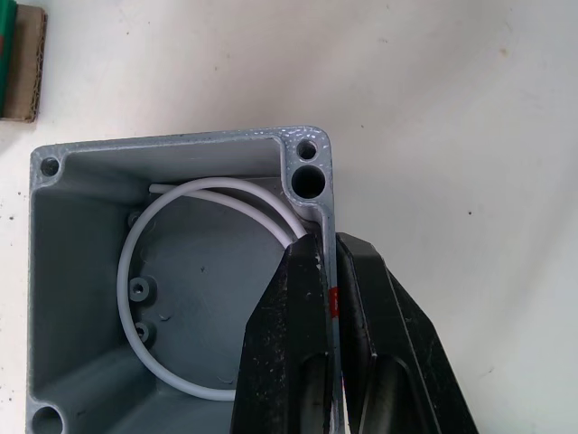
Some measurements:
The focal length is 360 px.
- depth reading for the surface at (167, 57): 0.125 meters
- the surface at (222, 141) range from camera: 0.077 meters
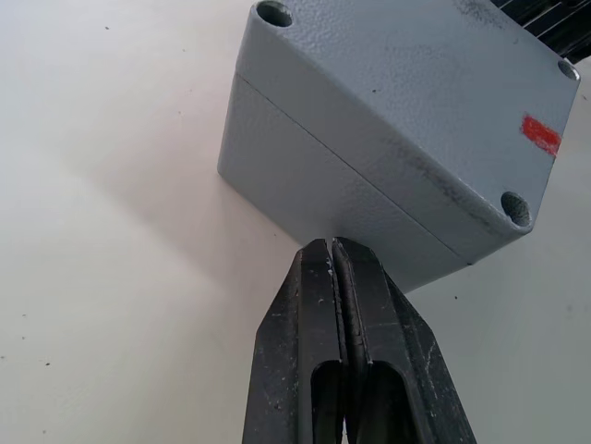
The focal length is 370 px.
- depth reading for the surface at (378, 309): 0.066 meters
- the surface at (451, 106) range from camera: 0.077 meters
